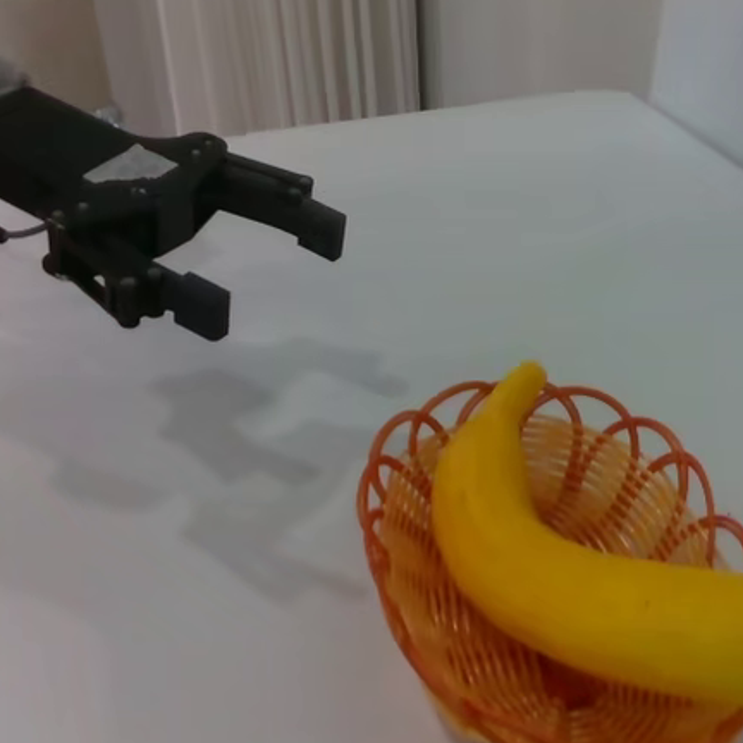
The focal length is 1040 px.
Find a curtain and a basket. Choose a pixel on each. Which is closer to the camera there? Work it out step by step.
Curtain: at (276, 54), depth ≈ 142.7 cm
Basket: at (434, 647), depth ≈ 34.4 cm
Compare the depths: 34.4 < 142.7
Closer: basket
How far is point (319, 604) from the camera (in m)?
0.38
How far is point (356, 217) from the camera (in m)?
0.64
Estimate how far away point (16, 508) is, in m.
0.42
